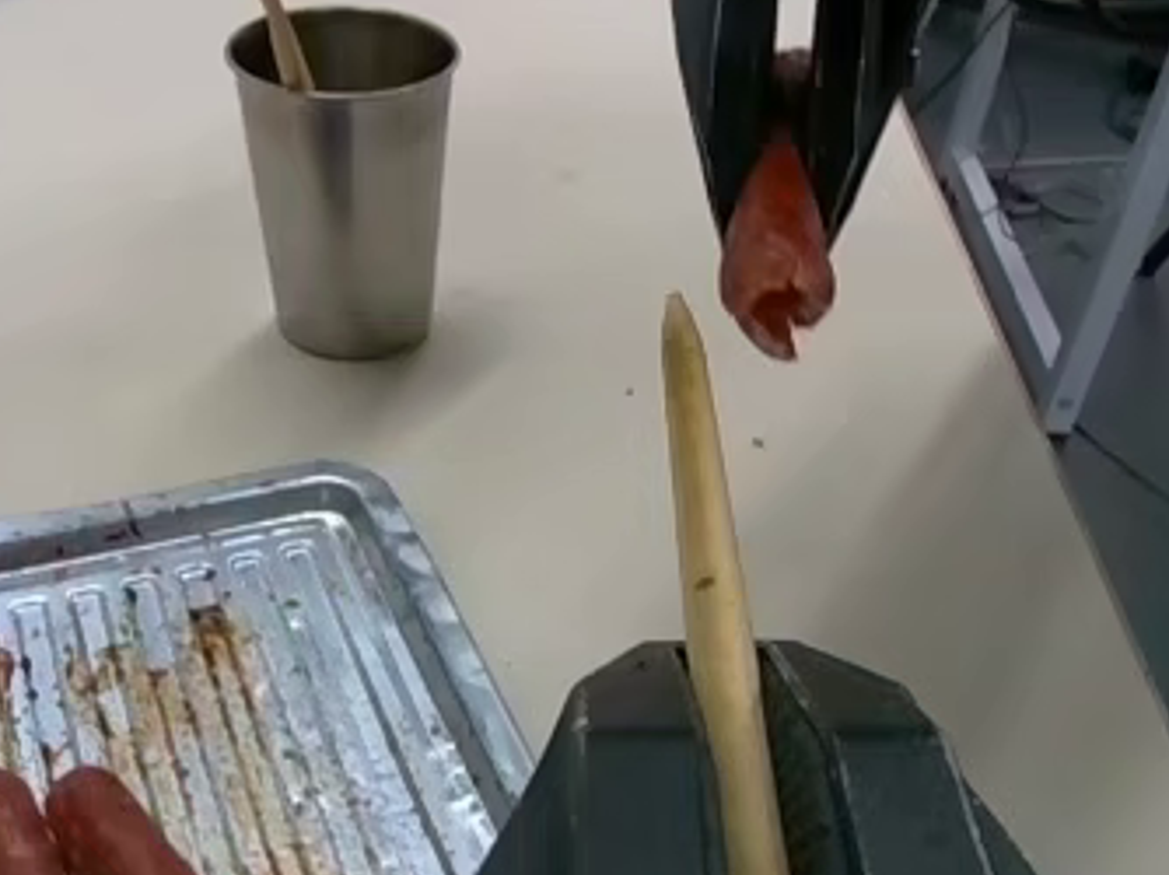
* **the cup span across:** 2 inches
* **the cup depth (from camera):** 15 inches
* **the cup end-to-end length:** 4 inches
